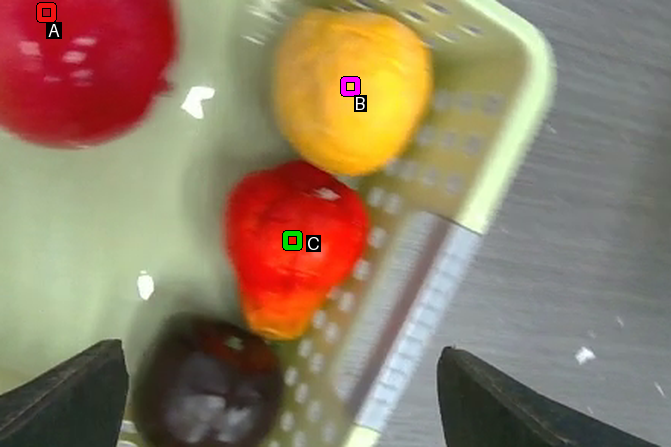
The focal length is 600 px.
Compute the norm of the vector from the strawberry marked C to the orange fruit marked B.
about 57 mm
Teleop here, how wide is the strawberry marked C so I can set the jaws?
about 53 mm
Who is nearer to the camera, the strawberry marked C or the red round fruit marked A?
the red round fruit
